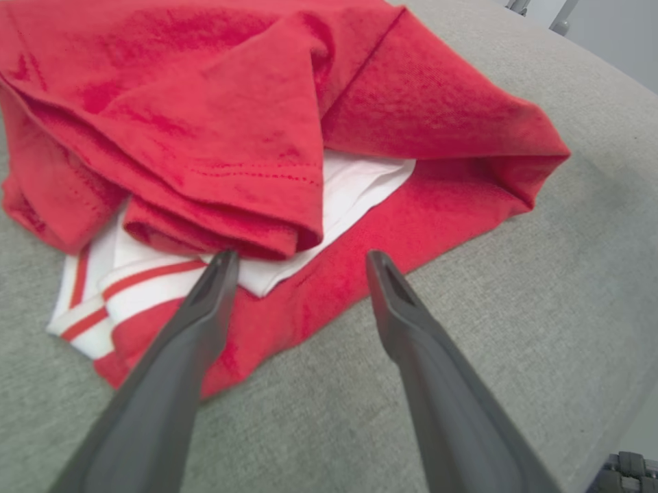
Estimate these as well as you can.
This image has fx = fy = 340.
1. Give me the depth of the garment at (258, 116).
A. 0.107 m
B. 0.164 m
A
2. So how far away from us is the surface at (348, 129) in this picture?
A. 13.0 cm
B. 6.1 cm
A
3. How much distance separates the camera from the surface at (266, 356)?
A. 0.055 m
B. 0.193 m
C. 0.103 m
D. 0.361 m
C
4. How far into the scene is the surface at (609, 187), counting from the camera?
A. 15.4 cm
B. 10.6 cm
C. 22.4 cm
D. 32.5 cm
C
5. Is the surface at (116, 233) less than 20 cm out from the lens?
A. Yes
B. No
A
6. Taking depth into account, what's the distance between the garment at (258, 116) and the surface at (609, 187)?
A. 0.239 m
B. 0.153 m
A
